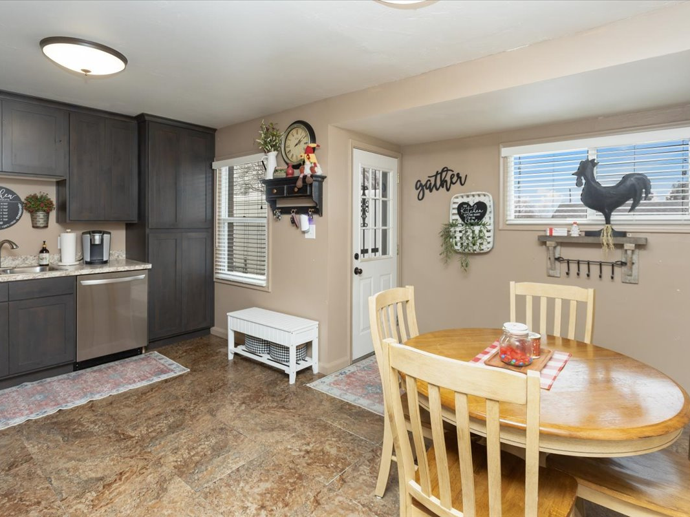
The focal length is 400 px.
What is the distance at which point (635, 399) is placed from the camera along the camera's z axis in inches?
58.8

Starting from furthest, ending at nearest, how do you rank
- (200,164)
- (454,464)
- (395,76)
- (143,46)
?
(200,164)
(395,76)
(143,46)
(454,464)

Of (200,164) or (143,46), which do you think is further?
(200,164)

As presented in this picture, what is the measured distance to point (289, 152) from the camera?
3926 mm

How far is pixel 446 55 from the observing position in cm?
268

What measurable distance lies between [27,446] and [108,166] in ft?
8.77

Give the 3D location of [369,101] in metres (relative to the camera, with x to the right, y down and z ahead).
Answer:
(0.20, -1.28, 3.30)

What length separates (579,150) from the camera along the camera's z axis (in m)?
3.34

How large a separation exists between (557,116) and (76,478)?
405 cm

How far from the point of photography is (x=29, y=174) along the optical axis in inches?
141

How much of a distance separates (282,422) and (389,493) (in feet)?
3.25

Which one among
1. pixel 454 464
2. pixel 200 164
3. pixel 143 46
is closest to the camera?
pixel 454 464

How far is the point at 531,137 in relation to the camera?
3558mm

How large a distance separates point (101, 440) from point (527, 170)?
389cm

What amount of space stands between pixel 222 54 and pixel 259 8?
0.65 metres

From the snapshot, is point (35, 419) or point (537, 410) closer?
point (537, 410)

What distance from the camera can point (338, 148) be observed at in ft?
12.1

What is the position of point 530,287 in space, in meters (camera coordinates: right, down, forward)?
(1.18, 0.18, 2.58)

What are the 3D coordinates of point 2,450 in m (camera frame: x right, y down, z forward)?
(-2.10, 1.17, 2.46)

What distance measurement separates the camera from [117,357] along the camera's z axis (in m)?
4.01

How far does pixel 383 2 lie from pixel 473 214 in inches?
90.4

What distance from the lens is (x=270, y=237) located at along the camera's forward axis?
4201mm

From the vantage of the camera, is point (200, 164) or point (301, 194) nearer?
point (301, 194)
